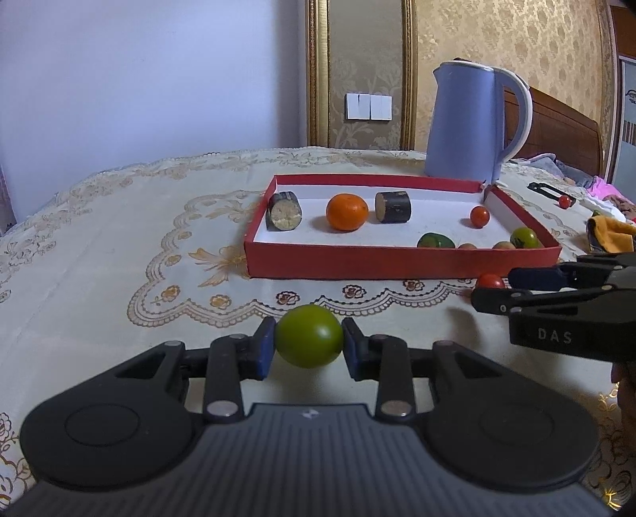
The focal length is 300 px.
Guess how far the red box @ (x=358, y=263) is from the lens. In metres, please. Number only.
0.233
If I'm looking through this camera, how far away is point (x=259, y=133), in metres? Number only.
0.946
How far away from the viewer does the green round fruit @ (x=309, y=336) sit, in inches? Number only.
5.0
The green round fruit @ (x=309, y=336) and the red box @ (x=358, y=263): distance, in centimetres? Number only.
11.6
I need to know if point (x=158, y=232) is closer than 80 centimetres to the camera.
yes
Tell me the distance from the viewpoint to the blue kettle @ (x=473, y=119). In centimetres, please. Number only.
41.4
